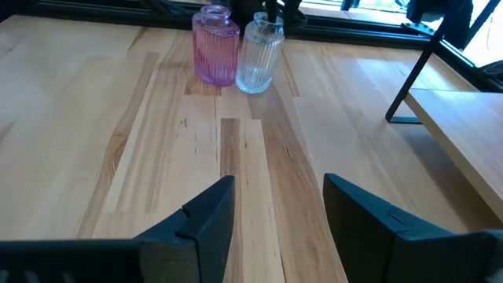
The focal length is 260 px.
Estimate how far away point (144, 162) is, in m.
0.227
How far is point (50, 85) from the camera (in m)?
0.285
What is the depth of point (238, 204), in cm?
20.9
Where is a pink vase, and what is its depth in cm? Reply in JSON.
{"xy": [215, 31], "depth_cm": 28.4}
